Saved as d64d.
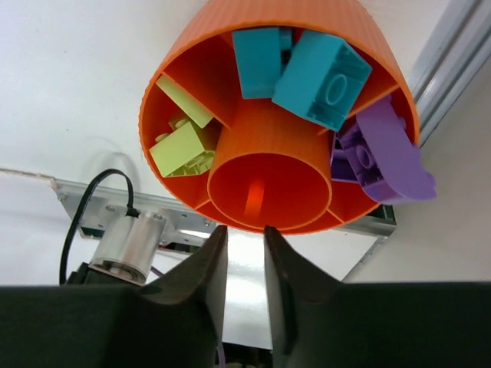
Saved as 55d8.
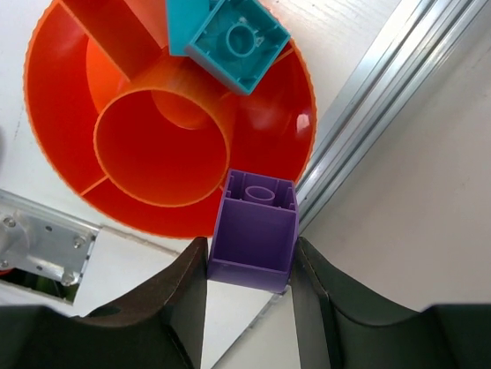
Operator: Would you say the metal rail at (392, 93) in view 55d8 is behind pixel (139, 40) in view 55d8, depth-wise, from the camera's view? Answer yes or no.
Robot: Yes.
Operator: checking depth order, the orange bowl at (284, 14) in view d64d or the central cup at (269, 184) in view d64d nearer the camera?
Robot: orange bowl
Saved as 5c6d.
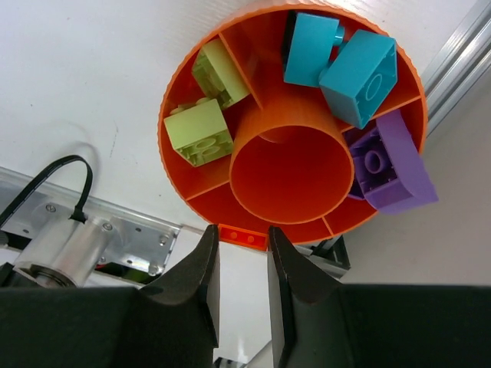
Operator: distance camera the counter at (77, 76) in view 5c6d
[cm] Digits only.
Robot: 24.3
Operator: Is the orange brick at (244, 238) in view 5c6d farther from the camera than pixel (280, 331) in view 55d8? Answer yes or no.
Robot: No.
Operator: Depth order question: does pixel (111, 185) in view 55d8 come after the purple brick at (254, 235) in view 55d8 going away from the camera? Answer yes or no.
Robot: Yes.
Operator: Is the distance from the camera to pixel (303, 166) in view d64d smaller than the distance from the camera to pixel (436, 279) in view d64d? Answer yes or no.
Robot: Yes.
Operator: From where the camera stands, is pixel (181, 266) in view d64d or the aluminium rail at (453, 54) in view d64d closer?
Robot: pixel (181, 266) in view d64d
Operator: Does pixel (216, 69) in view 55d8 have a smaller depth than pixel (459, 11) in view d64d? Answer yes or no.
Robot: Yes.
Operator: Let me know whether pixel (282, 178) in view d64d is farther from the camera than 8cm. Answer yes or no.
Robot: Yes.
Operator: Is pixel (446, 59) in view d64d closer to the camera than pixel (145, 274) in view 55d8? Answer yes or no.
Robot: Yes.
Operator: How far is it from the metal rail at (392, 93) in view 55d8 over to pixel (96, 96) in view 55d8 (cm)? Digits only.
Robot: 22.7
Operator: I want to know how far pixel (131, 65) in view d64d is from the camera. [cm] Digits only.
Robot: 23.4
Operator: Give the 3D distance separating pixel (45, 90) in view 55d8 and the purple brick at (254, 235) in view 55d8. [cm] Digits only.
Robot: 13.4
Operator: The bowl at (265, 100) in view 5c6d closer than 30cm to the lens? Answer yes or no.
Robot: Yes.
